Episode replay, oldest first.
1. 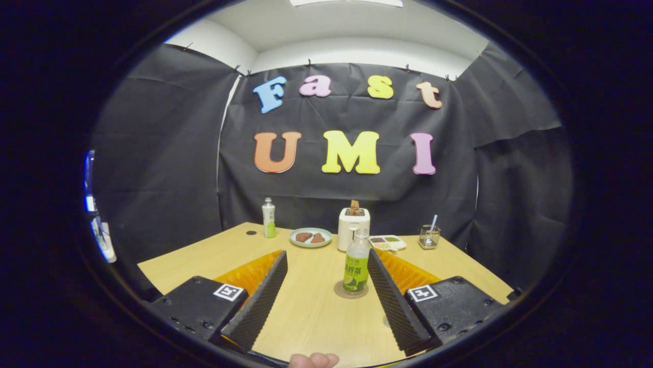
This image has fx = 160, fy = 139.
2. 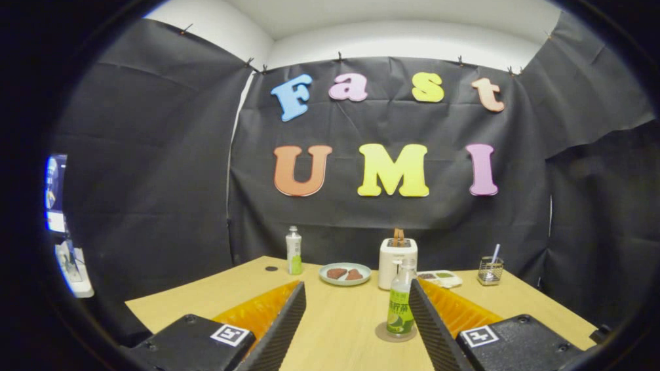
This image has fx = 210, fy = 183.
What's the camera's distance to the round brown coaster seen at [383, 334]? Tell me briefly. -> 32.6 cm, roughly.
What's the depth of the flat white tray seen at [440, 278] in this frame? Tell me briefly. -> 59.6 cm or so.
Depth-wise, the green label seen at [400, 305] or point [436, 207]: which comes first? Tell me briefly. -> That's the green label seen at [400, 305].
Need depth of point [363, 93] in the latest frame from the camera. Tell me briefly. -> I'd say 106.3 cm.
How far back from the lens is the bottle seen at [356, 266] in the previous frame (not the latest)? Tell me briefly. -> The depth is 31.9 cm.
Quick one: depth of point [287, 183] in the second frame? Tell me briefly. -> Somewhere near 106.1 cm.
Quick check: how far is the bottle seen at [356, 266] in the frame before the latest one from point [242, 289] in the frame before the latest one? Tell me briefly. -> About 30.3 cm, straight-line.
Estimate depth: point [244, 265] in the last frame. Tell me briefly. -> I'd say 75.8 cm.
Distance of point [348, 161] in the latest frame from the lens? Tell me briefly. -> 103.6 cm or so.
